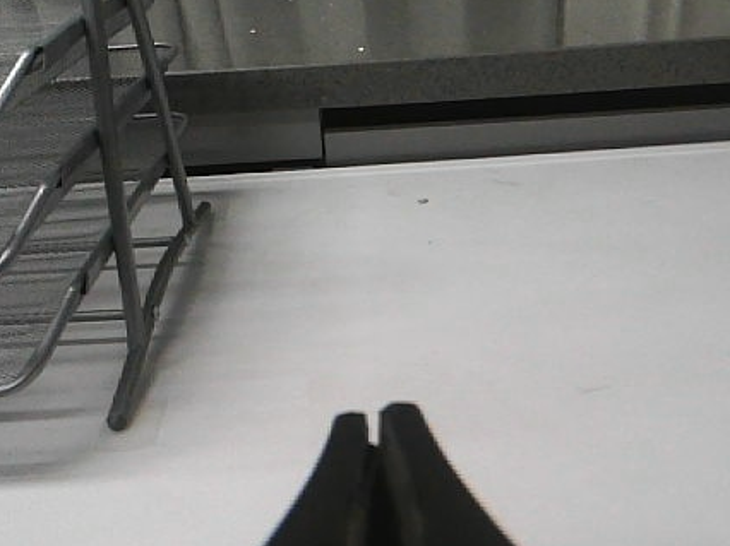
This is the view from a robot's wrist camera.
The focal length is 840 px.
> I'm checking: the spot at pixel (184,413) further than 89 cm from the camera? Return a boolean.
False
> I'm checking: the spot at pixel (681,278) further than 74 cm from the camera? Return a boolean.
False
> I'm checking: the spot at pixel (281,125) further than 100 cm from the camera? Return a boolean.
False
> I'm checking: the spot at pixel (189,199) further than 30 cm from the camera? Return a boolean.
True
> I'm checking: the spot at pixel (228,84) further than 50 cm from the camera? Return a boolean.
True
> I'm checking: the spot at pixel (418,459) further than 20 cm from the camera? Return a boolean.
False
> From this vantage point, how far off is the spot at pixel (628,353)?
About 48 cm.
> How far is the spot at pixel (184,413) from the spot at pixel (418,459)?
About 38 cm.
